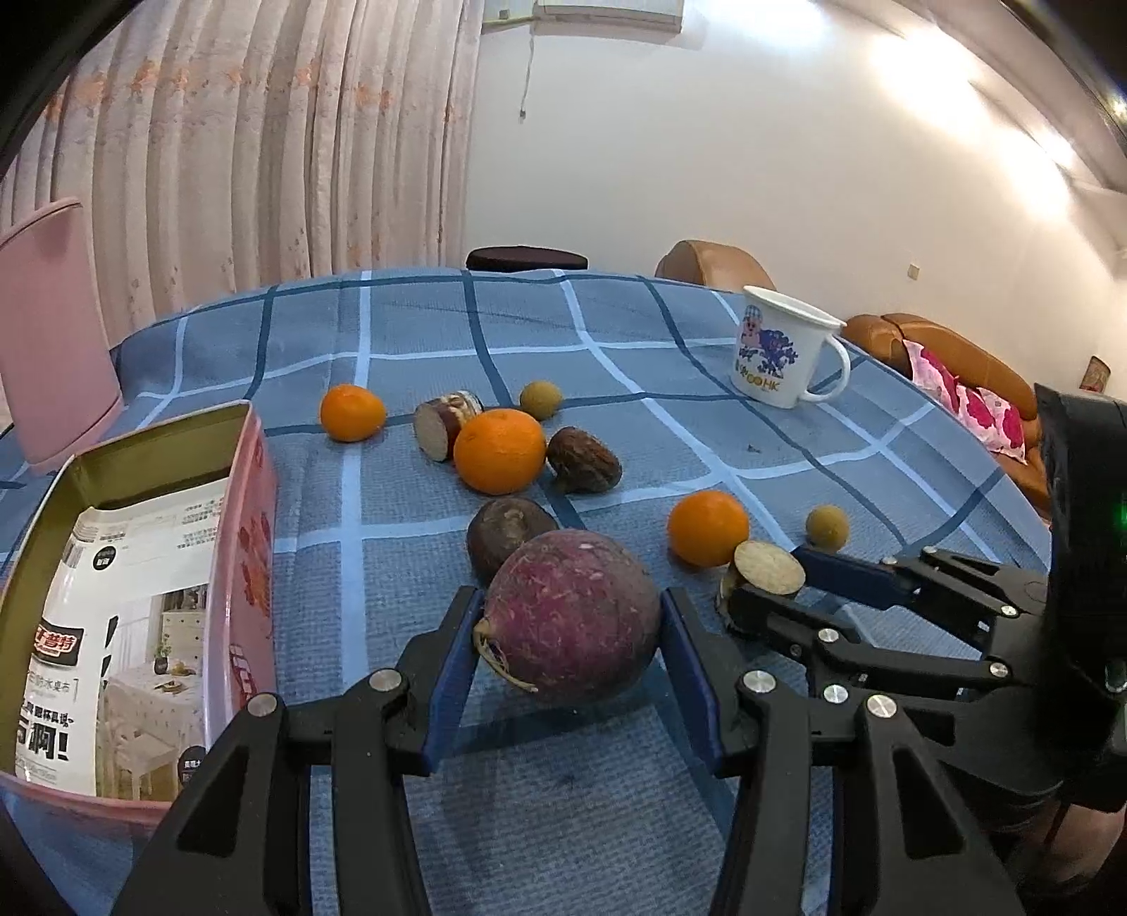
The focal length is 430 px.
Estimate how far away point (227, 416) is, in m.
0.177
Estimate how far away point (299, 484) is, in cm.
20.6
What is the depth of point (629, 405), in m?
0.315
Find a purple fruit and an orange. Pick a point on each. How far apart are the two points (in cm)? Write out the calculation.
Purple fruit: pixel (569, 624), depth ~ 9.6 cm
Orange: pixel (499, 449), depth ~ 20.5 cm
Offset in the image plane ~ 5.9 cm
Depth offset = 20.5 - 9.6 = 10.9 cm
Straight-line distance = sqrt(offset in the image plane**2 + depth offset**2) = sqrt(5.9**2 + 10.9**2) = 12.4 cm
